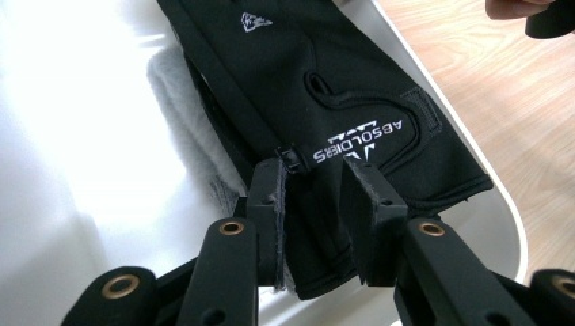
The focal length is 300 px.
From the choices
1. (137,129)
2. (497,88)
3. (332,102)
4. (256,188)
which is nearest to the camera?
(256,188)

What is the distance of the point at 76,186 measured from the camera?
180 millimetres

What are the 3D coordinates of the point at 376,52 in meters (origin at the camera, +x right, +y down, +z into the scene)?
(0.047, -0.058, 0.155)

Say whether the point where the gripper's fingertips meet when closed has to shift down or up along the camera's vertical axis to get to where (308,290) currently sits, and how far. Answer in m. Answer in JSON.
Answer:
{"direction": "down", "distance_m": 0.044}

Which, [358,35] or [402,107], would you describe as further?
[358,35]

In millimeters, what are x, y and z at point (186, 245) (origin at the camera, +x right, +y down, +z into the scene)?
(-64, 52, 186)

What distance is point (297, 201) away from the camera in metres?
0.118

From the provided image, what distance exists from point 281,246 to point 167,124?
165mm

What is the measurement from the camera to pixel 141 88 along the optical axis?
21.6cm

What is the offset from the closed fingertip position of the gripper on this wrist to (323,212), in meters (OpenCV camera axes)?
(0.003, 0.011, -0.006)

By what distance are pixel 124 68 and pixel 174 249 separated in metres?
0.138

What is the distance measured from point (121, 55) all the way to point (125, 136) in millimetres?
68

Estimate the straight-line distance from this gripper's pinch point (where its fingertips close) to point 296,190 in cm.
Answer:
0.8

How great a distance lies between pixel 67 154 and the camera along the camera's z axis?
185 millimetres

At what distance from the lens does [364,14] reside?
0.184 metres

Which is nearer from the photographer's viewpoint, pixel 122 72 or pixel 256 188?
pixel 256 188

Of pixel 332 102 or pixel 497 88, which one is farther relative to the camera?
pixel 497 88

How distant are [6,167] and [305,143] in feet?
0.594

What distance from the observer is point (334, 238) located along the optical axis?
112 millimetres

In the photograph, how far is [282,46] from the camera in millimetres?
137

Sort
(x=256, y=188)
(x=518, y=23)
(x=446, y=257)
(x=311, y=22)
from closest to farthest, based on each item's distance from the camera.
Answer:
(x=446, y=257) < (x=256, y=188) < (x=311, y=22) < (x=518, y=23)

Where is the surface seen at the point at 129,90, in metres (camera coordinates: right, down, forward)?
(-0.115, -0.053, 0.213)

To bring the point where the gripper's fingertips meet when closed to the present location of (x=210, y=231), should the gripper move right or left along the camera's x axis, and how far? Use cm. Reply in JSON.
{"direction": "left", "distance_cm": 2.8}

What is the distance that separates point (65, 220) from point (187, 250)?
0.236 feet

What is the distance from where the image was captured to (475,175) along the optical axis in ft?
0.443

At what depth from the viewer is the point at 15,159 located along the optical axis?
0.575 ft
